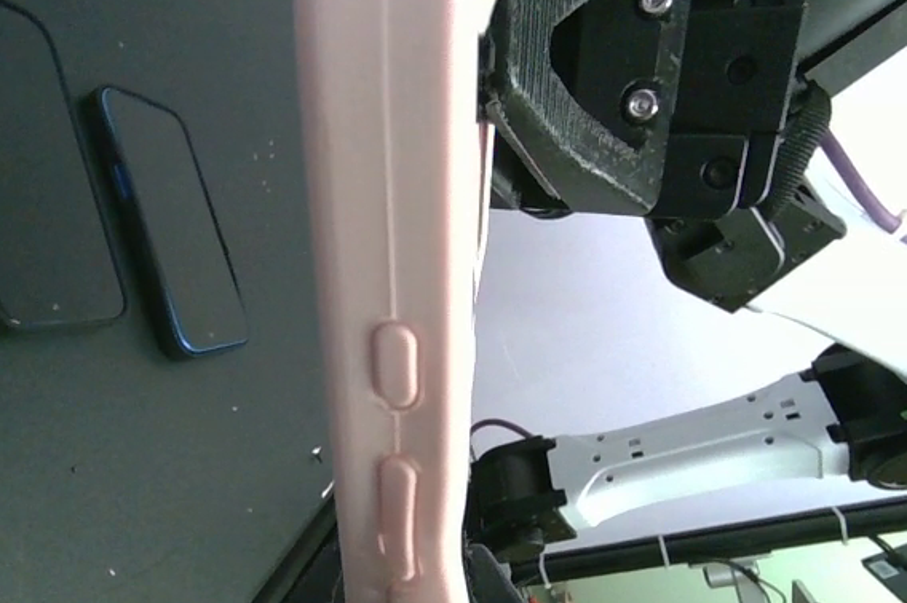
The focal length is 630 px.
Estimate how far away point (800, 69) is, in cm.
20.8
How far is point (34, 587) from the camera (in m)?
0.23
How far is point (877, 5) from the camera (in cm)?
18.8
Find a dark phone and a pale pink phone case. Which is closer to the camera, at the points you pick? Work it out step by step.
Dark phone: at (192, 291), depth: about 34.7 cm
Pale pink phone case: at (387, 40), depth: about 4.8 cm
Compare the depths: 4.8 < 34.7
Closer to the camera: pale pink phone case
